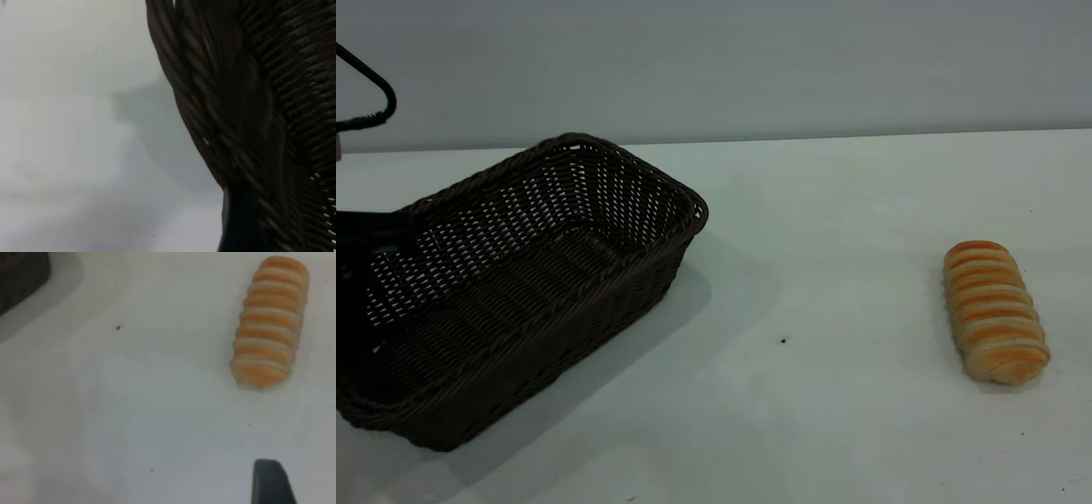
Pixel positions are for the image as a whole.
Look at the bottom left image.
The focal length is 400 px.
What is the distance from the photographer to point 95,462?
1.408 feet

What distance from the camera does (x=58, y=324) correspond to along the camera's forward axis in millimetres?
497

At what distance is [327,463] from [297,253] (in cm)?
24.3

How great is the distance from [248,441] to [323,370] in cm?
10.8

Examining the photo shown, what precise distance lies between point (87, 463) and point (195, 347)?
0.17 m

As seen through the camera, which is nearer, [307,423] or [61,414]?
[307,423]

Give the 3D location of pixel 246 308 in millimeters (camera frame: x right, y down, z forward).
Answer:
(83, -74, 426)

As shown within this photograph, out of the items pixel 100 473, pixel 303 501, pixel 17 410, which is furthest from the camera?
pixel 17 410

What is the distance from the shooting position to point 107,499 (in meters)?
0.41

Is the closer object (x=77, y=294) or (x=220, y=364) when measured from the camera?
(x=220, y=364)

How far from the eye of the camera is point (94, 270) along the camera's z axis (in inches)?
20.26

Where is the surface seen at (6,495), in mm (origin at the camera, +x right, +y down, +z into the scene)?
(-171, 125, 434)

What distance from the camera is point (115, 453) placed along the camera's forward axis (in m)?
0.43

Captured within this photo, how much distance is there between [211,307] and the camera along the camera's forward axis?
1.536 feet

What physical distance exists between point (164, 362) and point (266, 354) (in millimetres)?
118

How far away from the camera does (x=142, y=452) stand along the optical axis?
1.388ft

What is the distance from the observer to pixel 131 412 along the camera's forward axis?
44.1cm
